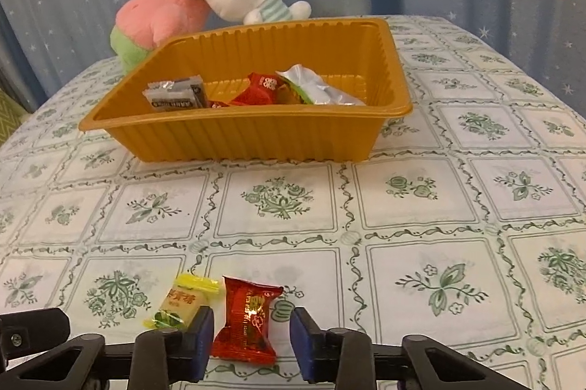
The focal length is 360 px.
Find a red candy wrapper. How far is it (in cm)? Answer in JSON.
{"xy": [242, 340], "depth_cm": 17.2}
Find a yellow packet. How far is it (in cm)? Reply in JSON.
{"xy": [192, 292], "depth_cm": 19.9}
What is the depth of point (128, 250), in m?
0.249
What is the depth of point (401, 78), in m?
0.228
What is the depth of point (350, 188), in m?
0.248
